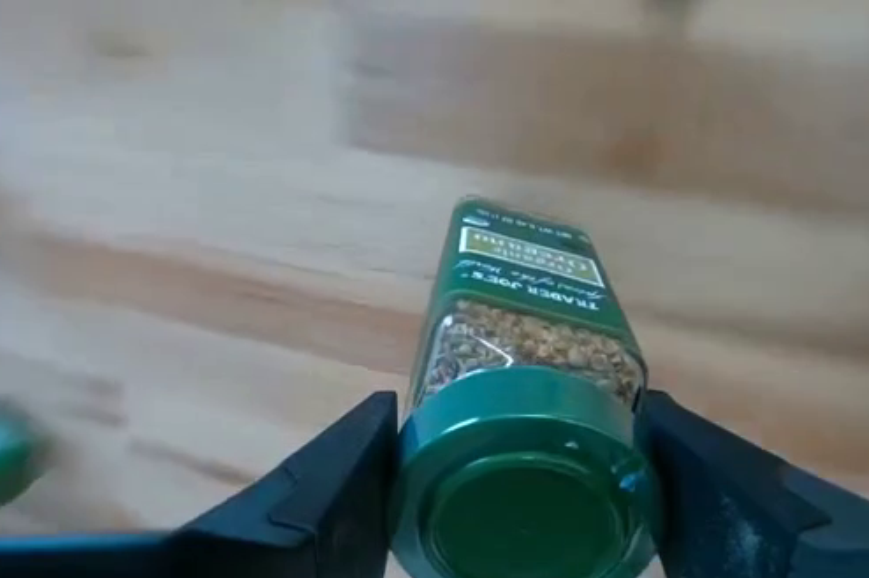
Depth estimate for the green-lidded spice jar at column 526, row 396, please. Report lengths in cm.
Answer:
8 centimetres
Homework: given the wrist camera view, must the robot's hand move up or down to point directly at the green-lidded spice jar at column 526, row 396?
Answer:
Up
